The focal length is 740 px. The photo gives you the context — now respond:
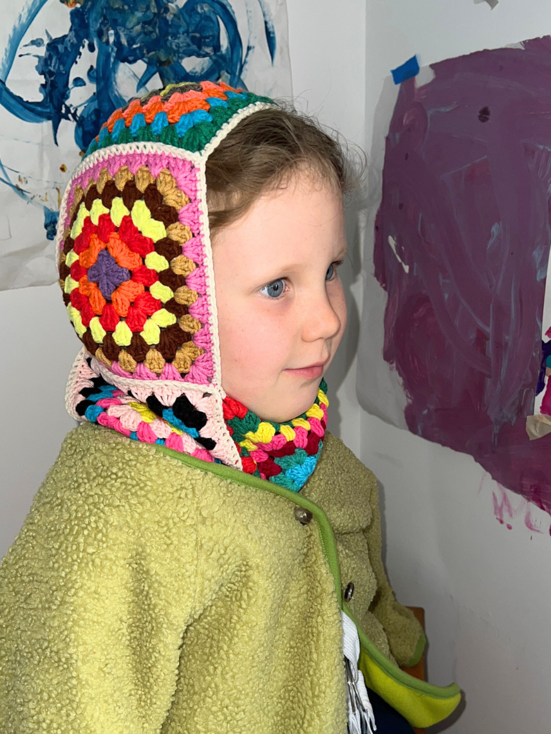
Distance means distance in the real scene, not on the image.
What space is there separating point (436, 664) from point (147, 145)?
3.17 ft

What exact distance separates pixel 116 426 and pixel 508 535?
1.98ft

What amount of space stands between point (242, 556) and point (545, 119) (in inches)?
23.5

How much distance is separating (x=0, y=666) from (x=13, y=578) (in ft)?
0.28

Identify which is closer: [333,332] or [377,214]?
[333,332]

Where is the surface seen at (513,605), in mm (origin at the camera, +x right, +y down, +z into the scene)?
(340, 340, 1060)

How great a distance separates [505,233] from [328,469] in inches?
15.0

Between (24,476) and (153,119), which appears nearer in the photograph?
(153,119)

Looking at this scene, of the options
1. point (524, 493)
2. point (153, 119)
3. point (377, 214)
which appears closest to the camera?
point (153, 119)

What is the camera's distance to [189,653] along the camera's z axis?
0.74 metres

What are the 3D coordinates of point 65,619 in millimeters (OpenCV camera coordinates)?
(-186, 224, 644)

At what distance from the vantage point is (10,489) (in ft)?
3.72

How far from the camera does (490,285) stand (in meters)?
0.99

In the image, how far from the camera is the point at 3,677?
695mm

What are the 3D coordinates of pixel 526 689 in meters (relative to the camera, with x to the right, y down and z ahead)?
(0.36, 0.46, 1.06)

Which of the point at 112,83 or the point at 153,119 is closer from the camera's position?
the point at 153,119

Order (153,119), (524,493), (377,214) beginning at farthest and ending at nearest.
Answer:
1. (377,214)
2. (524,493)
3. (153,119)

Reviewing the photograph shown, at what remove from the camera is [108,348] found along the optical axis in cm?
74

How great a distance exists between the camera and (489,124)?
3.14ft

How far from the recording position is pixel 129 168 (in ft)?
2.33

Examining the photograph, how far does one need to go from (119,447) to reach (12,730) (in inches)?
10.8

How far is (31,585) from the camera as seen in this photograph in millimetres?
687

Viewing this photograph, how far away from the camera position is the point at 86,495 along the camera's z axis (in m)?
0.70
